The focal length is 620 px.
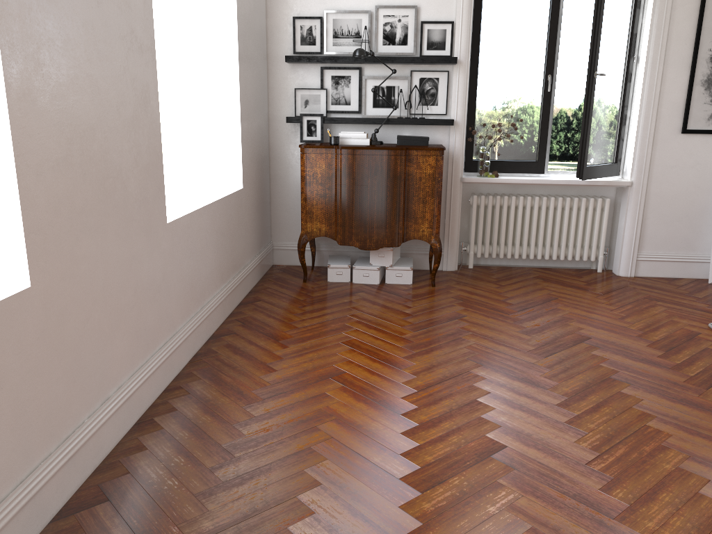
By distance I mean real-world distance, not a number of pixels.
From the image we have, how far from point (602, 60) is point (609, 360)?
2825 millimetres

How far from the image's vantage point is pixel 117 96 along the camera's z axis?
274 cm

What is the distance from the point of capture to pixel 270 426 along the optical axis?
9.82 feet

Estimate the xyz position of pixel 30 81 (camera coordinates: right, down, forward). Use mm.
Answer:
(-1108, -679, 2097)

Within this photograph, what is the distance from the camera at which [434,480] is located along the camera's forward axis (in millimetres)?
2575

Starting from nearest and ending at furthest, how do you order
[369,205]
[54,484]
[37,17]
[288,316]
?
[37,17], [54,484], [288,316], [369,205]

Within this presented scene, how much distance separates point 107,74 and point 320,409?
185 centimetres

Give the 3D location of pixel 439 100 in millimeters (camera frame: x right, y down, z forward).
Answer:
(753, -1632, 5589)

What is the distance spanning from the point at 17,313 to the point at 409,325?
284 cm

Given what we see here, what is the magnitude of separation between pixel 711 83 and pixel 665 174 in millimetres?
846

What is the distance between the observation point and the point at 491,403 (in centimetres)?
326

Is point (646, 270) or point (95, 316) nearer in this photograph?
point (95, 316)

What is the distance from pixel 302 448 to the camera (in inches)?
110

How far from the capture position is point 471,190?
20.3 ft

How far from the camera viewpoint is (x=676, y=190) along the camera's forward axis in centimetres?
567

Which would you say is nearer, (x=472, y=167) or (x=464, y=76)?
(x=464, y=76)

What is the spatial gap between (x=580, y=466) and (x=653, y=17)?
4332 millimetres

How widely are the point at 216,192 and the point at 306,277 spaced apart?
4.06 ft

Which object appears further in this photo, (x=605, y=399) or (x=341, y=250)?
(x=341, y=250)

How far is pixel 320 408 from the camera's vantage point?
3183mm

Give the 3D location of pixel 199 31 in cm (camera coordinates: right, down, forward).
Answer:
(-118, -188, 465)

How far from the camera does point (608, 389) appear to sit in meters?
3.46

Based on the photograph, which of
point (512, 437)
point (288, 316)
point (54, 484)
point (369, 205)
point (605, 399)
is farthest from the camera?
point (369, 205)
